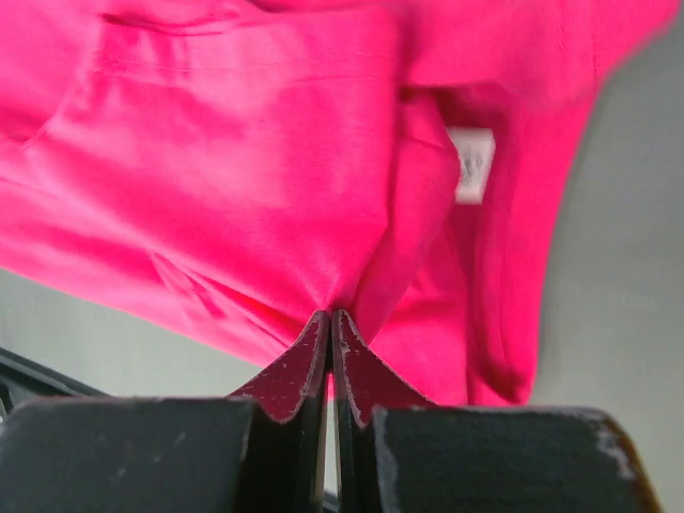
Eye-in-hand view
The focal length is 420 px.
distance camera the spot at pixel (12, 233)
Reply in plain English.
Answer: It's about 27.7cm away.
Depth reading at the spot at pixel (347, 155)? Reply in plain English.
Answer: It's 15.3cm away.
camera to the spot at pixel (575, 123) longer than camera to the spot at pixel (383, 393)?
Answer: yep
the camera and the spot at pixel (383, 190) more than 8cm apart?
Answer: yep
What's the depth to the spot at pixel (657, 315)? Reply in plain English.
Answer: Depth: 15.8cm.
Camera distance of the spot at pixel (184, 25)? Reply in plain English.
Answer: Its depth is about 17.2cm.
